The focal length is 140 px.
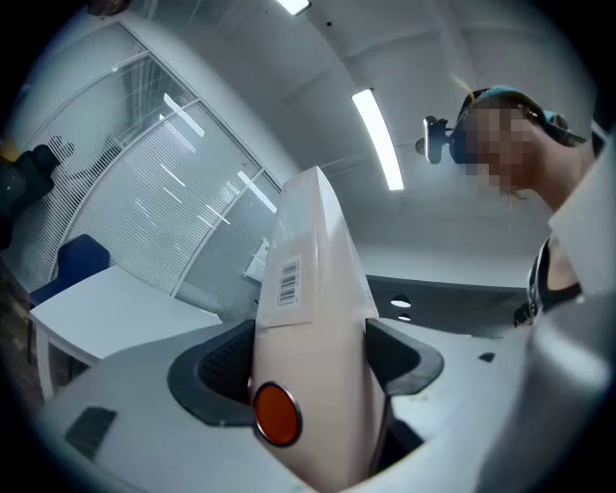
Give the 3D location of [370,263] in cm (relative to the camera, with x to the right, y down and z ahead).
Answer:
(104.5, 30.2, 236.4)

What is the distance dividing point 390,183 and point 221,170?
72.36 inches

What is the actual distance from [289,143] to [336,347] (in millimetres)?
2254

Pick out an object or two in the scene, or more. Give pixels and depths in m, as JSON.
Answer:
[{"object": "box", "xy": [308, 290], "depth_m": 0.098}]

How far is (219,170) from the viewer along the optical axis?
1179 mm

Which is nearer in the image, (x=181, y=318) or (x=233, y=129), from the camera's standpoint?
(x=181, y=318)

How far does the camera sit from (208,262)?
3.810 ft

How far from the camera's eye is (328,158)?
2256mm

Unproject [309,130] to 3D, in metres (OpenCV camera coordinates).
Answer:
(0.005, -1.842, 1.949)

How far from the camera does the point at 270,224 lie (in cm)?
166.2

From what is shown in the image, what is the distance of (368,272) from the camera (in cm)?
230.2

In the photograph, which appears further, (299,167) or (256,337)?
(299,167)

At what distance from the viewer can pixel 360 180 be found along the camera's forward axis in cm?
237.2

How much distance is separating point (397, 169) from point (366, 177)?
102.0 cm

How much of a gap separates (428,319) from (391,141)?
4669 millimetres

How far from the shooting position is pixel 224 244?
1.273 meters

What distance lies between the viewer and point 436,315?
3.054 metres

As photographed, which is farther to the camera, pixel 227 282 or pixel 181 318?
pixel 227 282
